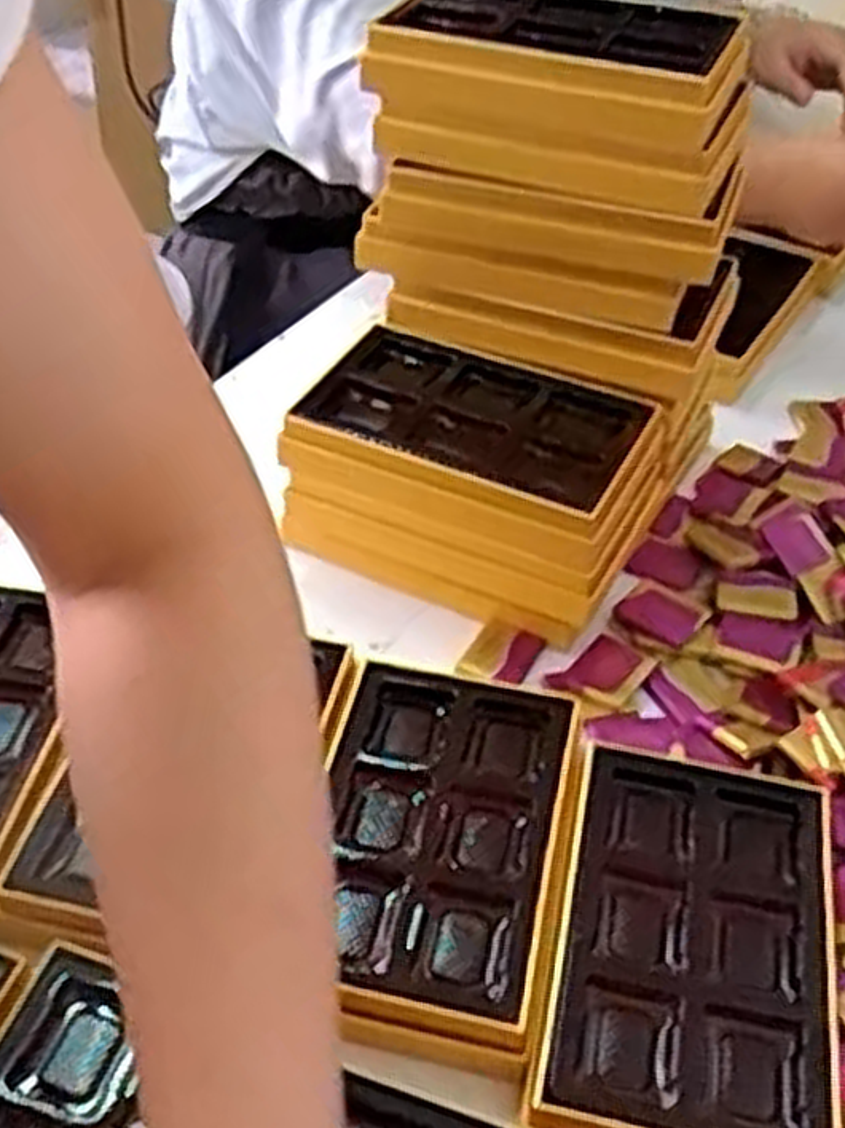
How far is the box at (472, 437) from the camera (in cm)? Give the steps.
Opposite edges: (314, 385), (630, 478)
Real size ≈ 16.3 cm
Size in the image = sqrt((630 - 314)^2 + (478 - 385)^2) = 329 px
Focal length ≈ 1240 px
Depth = focal length * real size / size in the image = 1240 * 16.3 / 329 = 61.4 cm
